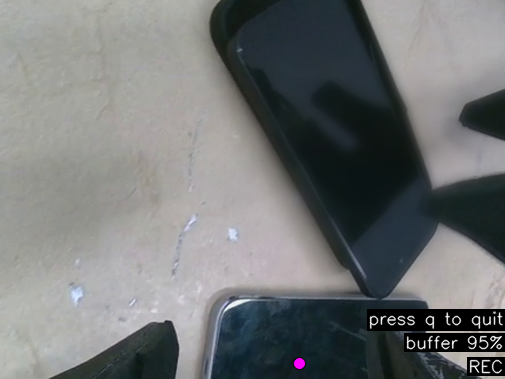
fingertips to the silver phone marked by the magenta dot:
11.1 cm
